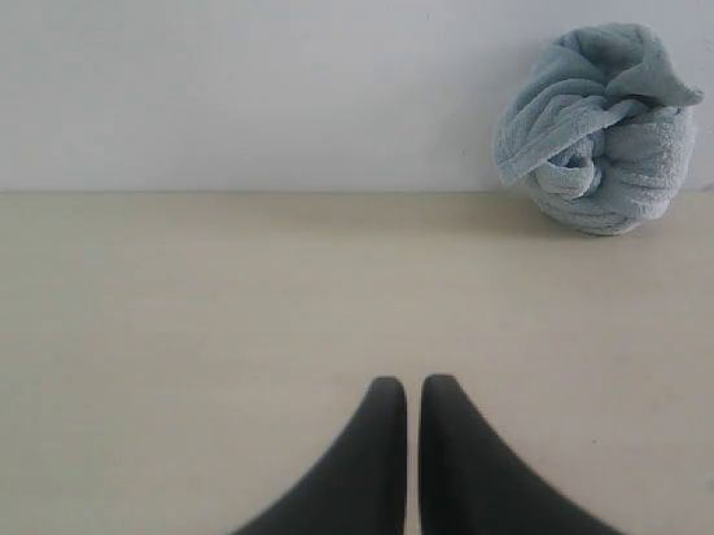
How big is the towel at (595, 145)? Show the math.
True size ≈ 17.6 cm
Edge pixels: (550, 215), (662, 42)
Apparent size = √((662 − 550)² + (215 − 42)²) = 206 px
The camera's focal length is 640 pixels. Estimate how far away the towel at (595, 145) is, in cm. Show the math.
Depth = focal length × true size ÷ apparent size = 640 × 17.6 ÷ 206 = 54.7 cm
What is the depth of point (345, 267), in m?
0.56
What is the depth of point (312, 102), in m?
0.64
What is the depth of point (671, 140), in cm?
52.3
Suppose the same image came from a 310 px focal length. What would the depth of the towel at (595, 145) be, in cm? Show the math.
Depth = focal length × true size ÷ apparent size = 310 × 17.6 ÷ 206 = 26.5 cm
